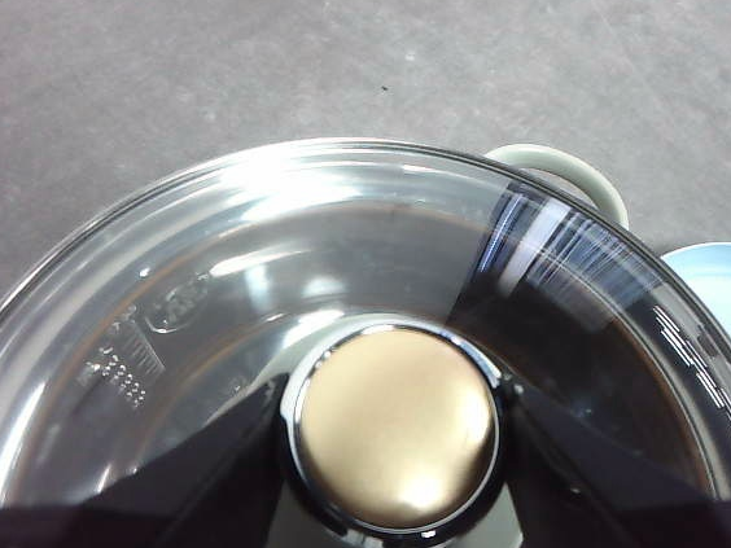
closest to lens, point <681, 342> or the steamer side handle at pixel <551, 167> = point <681, 342>
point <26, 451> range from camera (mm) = 176
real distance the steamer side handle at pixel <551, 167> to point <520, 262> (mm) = 59
